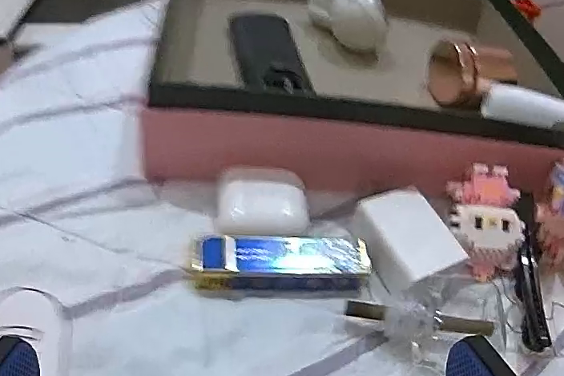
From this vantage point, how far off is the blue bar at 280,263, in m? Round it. It's roughly 0.22 metres from the lens.
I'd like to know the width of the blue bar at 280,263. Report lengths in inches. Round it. Around 1 inch, I'd say.
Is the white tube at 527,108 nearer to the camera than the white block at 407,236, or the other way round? The white block is closest.
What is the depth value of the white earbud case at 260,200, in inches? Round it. Approximately 9 inches.
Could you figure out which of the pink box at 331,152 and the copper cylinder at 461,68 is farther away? Probably the copper cylinder.
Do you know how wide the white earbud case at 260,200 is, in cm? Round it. That'd be about 4 centimetres.
